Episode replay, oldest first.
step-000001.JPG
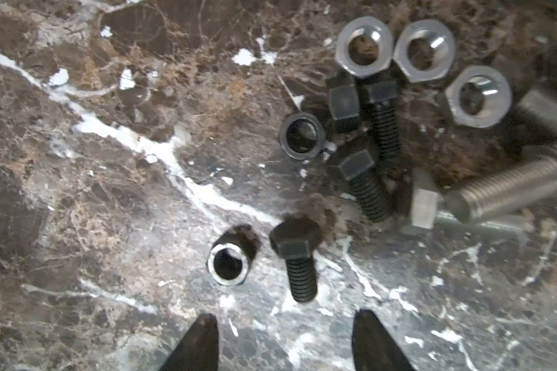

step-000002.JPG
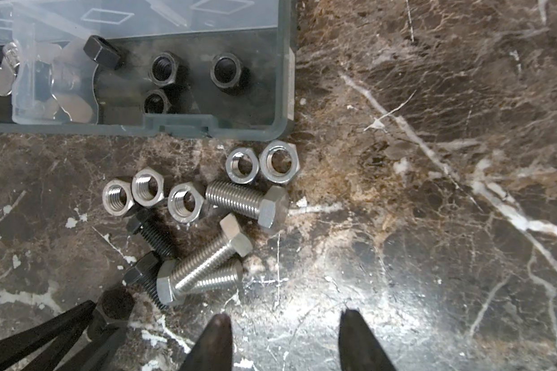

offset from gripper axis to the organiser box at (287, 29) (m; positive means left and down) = [+0.00, -0.07]
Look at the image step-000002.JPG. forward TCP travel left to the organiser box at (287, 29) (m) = 0.09
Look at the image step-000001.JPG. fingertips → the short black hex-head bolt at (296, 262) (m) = 0.04
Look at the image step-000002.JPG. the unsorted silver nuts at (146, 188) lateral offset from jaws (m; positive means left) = +0.09
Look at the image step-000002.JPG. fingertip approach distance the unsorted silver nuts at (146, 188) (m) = 0.12
